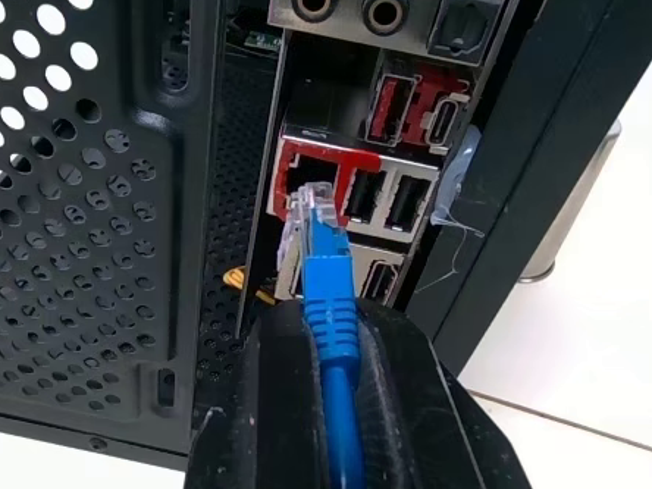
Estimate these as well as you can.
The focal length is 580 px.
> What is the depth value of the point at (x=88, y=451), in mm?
approx. 186mm
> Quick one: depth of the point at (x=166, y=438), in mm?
approx. 182mm
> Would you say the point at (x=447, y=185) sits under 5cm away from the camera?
no
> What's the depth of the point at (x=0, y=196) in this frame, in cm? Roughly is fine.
approx. 11cm
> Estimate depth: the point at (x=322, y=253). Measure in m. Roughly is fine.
approx. 0.10m
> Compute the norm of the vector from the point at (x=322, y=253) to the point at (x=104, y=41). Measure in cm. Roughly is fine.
approx. 5cm
